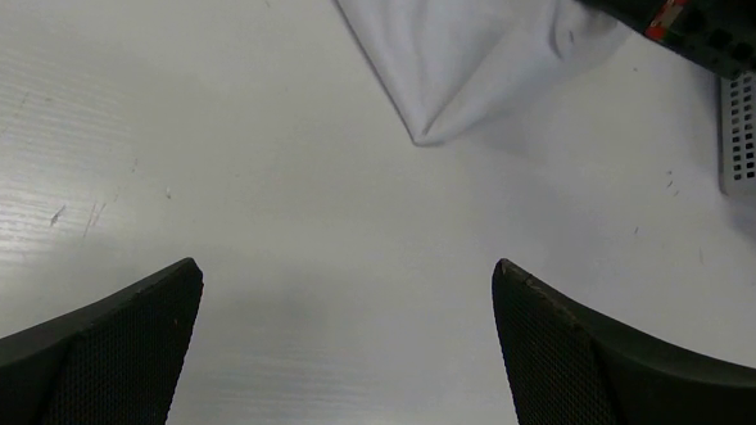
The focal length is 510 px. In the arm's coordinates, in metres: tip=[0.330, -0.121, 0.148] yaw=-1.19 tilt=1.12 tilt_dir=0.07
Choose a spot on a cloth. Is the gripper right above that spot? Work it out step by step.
Cloth: at (458, 25)
Spot straight below the gripper: (212, 273)
Gap right in the picture ~ 0.167 m
Gap up in the picture ~ 0.183 m
Picture right, in the arm's axes = (cos(yaw), sin(yaw)) = (cos(-1.19), sin(-1.19)) = (0.372, -0.928)
Picture up, in the arm's axes = (-sin(yaw), cos(yaw)) = (0.928, 0.372)
Move = gap right * picture right + gap up * picture up = 0.167 * (0.372, -0.928) + 0.183 * (0.928, 0.372) = (0.232, -0.087) m
Target = tip + move = (0.330, -0.121) + (0.232, -0.087) = (0.562, -0.208) m
Distance to move = sqrt(0.232**2 + (-0.087)**2) = 0.248 m
Lined up (within 0.02 m)? 0.248 >= 0.02, so no
